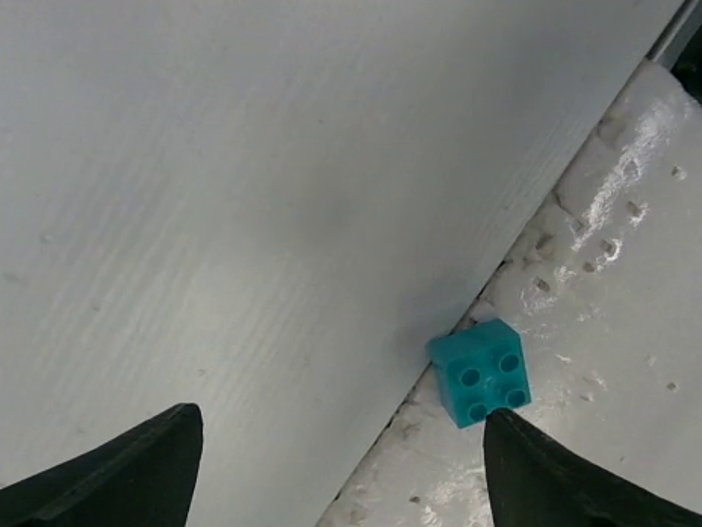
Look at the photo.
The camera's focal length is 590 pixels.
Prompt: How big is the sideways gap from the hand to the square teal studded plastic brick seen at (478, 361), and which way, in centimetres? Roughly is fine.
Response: Right: 5 cm.

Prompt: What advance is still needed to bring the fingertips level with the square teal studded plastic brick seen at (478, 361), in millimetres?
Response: 58 mm.

